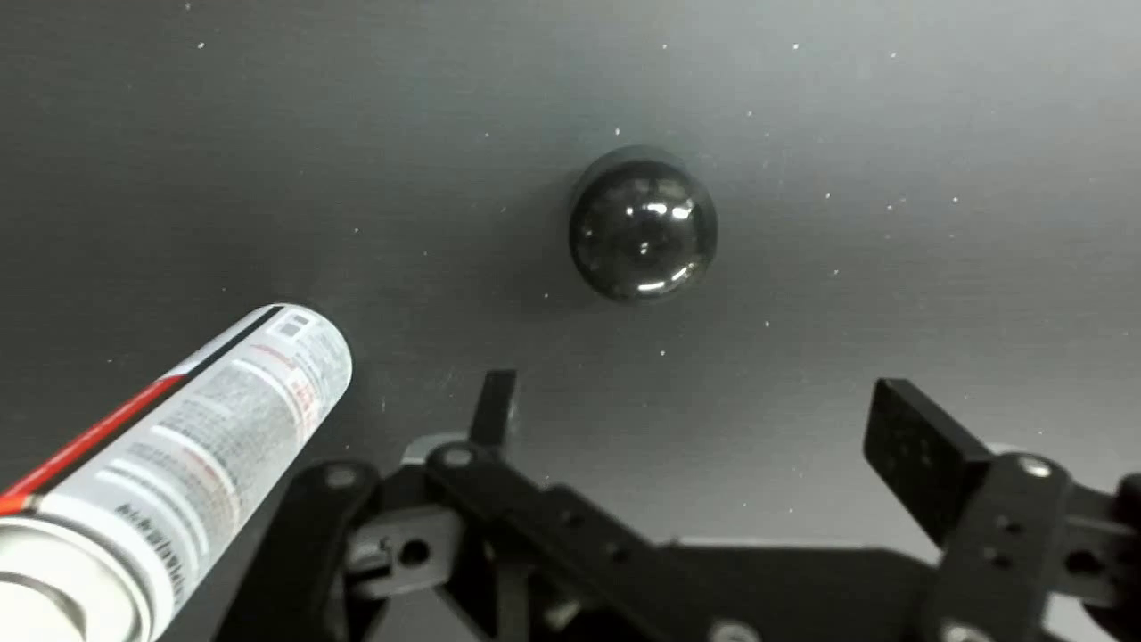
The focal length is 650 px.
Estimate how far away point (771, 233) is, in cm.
26.7
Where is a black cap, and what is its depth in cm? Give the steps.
Pixel: (644, 231)
Opposite edges: (569, 225), (717, 225)
Apparent size = 717 - 569 = 148 px
Real size ≈ 5.1 cm
Depth = focal length · real size / apparent size = 650 · 5.1 / 148 = 22.4 cm
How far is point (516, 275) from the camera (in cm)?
27.6
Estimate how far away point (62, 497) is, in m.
0.157
